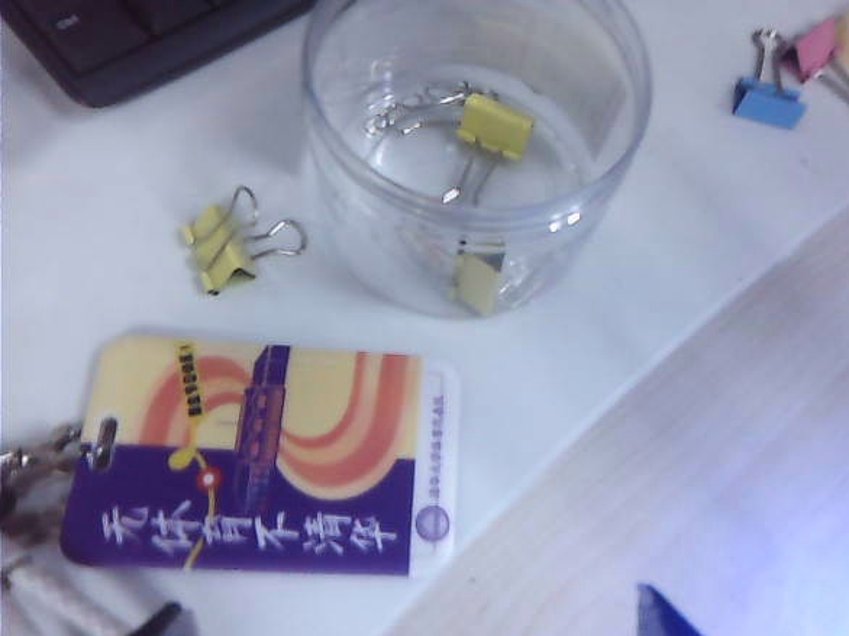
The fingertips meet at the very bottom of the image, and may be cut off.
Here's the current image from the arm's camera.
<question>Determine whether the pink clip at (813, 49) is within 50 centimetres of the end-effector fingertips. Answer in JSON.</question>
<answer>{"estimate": true}</answer>
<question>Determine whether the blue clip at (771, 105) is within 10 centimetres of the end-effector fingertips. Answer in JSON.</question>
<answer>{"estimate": false}</answer>
